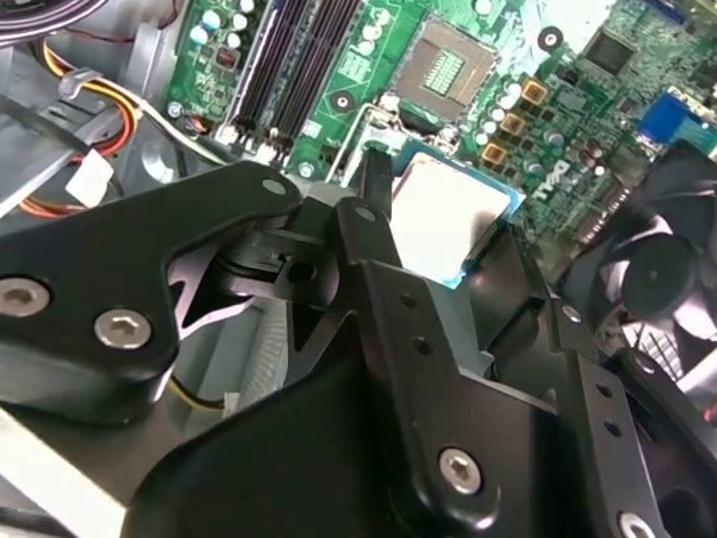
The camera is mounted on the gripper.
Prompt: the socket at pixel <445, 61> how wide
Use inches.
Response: 1.5 in

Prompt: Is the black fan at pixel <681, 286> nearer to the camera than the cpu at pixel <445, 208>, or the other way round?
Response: the cpu

